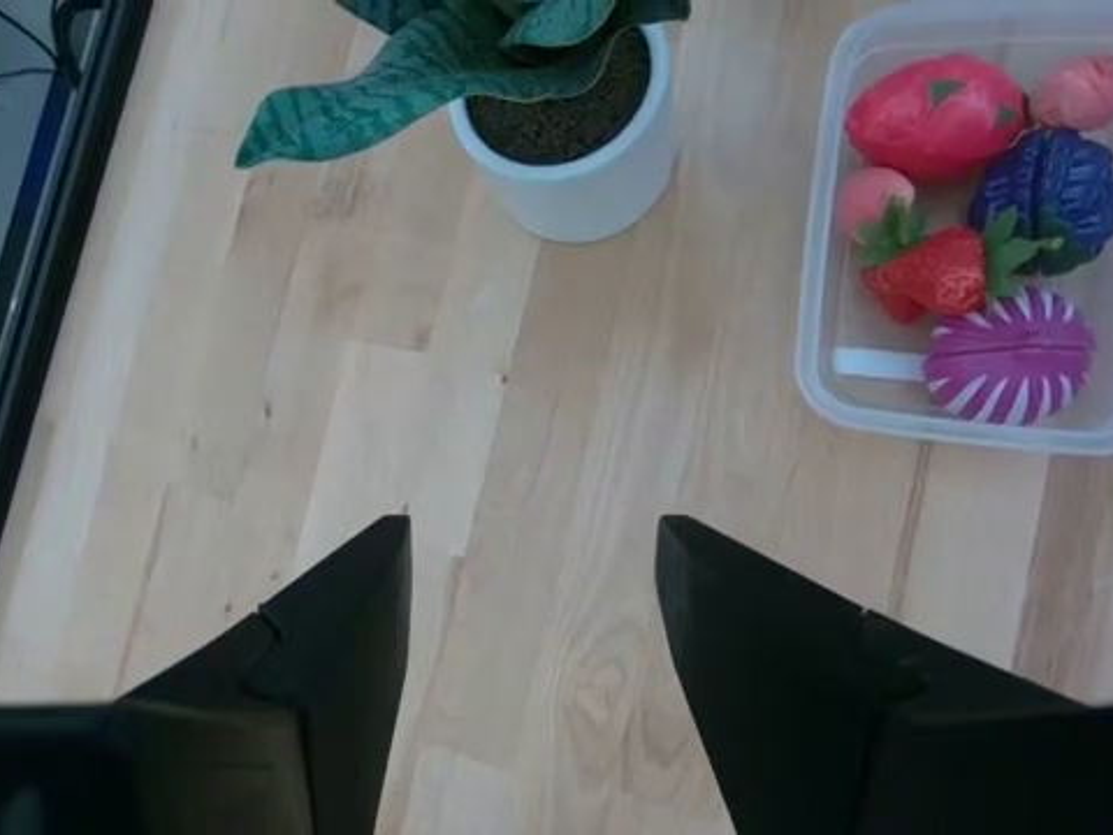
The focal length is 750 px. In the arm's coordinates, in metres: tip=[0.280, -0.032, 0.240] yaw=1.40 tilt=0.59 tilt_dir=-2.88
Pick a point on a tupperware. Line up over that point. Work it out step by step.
Tupperware: at (977, 233)
Where the gripper would land: (645, 556)
Gap right in the picture ≈ 0.135 m
Gap up in the picture ≈ 0.122 m
Picture right, in the arm's axes = (cos(yaw), sin(yaw)) = (cos(1.40), sin(1.40)) = (0.170, 0.985)
Picture up, in the arm's axes = (-sin(yaw), cos(yaw)) = (-0.985, 0.170)
Move = gap right · picture right + gap up · picture up = 0.135 · (0.170, 0.985) + 0.122 · (-0.985, 0.170) = (-0.097, 0.154) m
Target = tip + move = (0.280, -0.032) + (-0.097, 0.154) = (0.183, 0.122) m
Distance to move = √((-0.097)² + 0.154²) = 0.182 m
Lined up before moving (within 0.02 m)? 0.182 ≥ 0.02, so no
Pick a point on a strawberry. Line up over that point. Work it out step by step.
Strawberry: at (930, 270)
Where the gripper would land: (645, 556)
Gap right in the picture ≈ 0.115 m
Gap up in the picture ≈ 0.107 m
Picture right, in the arm's axes = (cos(yaw), sin(yaw)) = (cos(1.40), sin(1.40)) = (0.170, 0.985)
Picture up, in the arm's axes = (-sin(yaw), cos(yaw)) = (-0.985, 0.170)
Move = gap right · picture right + gap up · picture up = 0.115 · (0.170, 0.985) + 0.107 · (-0.985, 0.170) = (-0.086, 0.131) m
Target = tip + move = (0.280, -0.032) + (-0.086, 0.131) = (0.194, 0.099) m
Distance to move = √((-0.086)² + 0.131²) = 0.157 m
Lined up before moving (within 0.02 m)? 0.157 ≥ 0.02, so no
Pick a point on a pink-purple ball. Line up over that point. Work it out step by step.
Pink-purple ball: at (1012, 367)
Where the gripper would land: (645, 556)
Gap right in the picture ≈ 0.141 m
Gap up in the picture ≈ 0.068 m
Picture right, in the arm's axes = (cos(yaw), sin(yaw)) = (cos(1.40), sin(1.40)) = (0.170, 0.985)
Picture up, in the arm's axes = (-sin(yaw), cos(yaw)) = (-0.985, 0.170)
Move = gap right · picture right + gap up · picture up = 0.141 · (0.170, 0.985) + 0.068 · (-0.985, 0.170) = (-0.043, 0.150) m
Target = tip + move = (0.280, -0.032) + (-0.043, 0.150) = (0.237, 0.118) m
Distance to move = √((-0.043)² + 0.150²) = 0.156 m
Lined up before moving (within 0.02 m)? 0.156 ≥ 0.02, so no
